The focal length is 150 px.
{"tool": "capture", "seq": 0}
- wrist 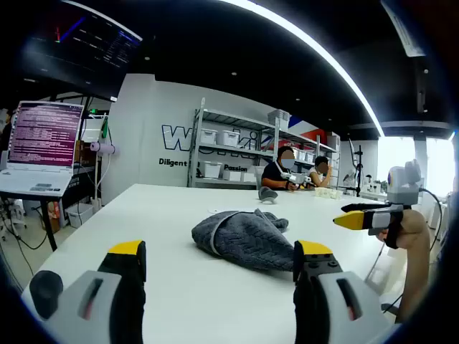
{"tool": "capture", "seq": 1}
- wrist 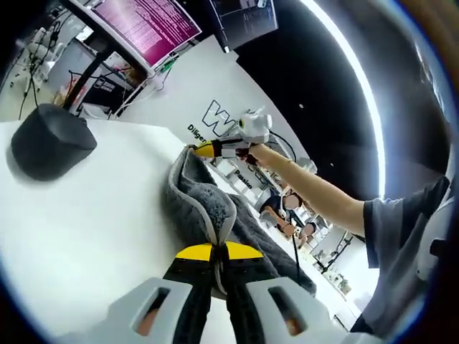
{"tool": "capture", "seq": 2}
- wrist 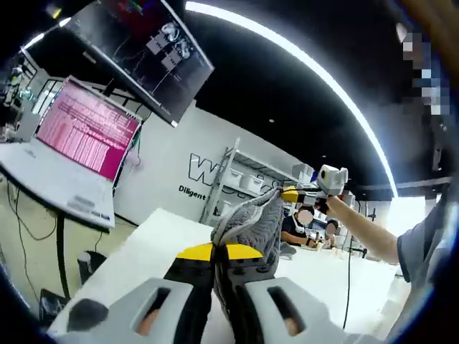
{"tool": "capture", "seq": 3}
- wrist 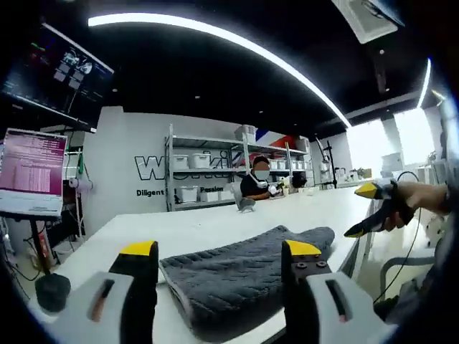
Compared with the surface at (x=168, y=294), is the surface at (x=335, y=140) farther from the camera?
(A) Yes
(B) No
A

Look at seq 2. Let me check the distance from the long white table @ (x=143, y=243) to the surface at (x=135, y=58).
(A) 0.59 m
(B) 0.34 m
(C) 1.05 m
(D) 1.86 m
A

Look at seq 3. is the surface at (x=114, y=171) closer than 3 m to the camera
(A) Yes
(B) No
A

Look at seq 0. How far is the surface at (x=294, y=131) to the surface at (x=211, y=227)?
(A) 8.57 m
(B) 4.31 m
B

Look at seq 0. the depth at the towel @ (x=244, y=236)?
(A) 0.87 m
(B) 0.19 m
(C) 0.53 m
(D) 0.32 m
D

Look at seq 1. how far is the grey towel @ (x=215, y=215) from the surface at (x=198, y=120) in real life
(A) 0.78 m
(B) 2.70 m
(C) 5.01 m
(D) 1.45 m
B

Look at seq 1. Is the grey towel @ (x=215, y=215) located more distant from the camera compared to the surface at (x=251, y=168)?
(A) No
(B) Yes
A

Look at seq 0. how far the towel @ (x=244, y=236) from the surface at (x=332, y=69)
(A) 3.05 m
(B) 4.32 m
A

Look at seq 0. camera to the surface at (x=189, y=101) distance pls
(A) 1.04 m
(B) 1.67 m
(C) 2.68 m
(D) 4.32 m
C

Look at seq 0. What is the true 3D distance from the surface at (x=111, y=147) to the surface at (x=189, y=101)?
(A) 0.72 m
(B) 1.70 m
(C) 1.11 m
B

